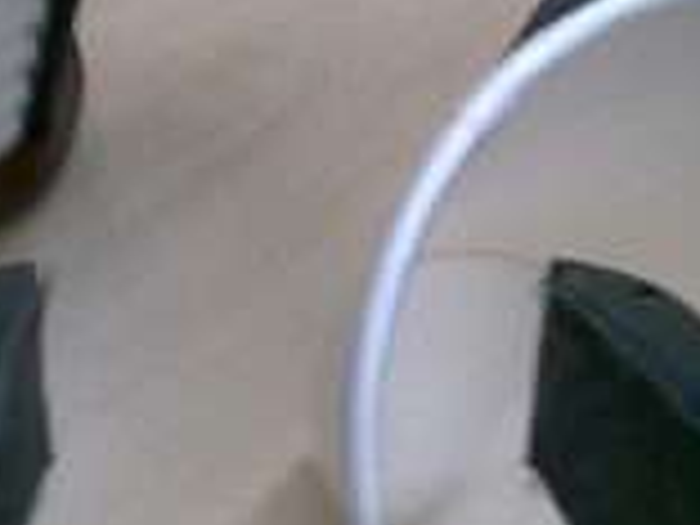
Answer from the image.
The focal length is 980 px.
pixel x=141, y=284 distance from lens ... 231 millimeters
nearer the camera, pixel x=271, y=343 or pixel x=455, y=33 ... Pixel x=271, y=343
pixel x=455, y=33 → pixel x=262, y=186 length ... 107 millimeters
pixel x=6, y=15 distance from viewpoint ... 185 millimeters
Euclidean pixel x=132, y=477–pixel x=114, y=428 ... 12 millimeters
